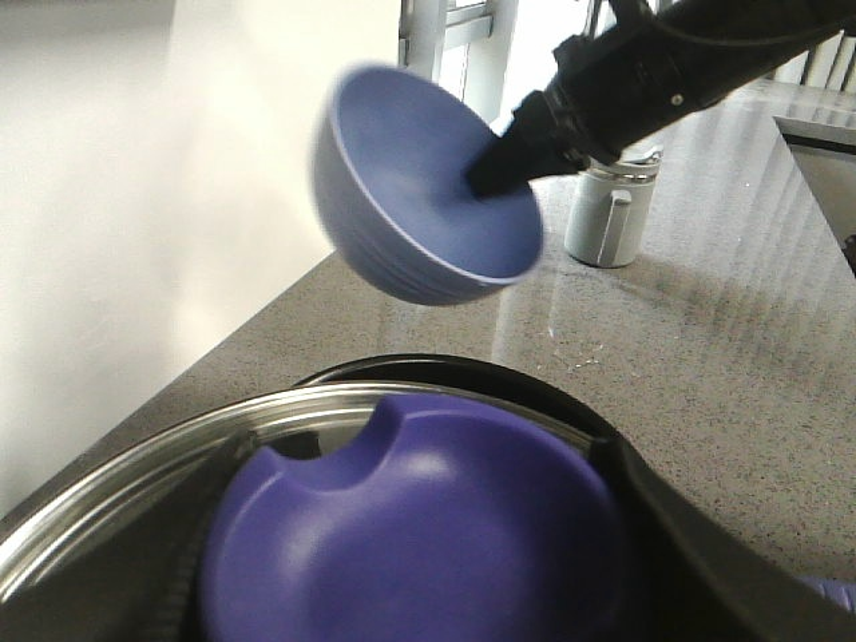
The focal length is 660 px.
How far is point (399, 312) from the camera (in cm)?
63.2
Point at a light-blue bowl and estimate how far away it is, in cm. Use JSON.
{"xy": [399, 141], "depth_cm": 40.6}
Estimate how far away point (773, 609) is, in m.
0.064
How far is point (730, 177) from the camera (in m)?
1.129
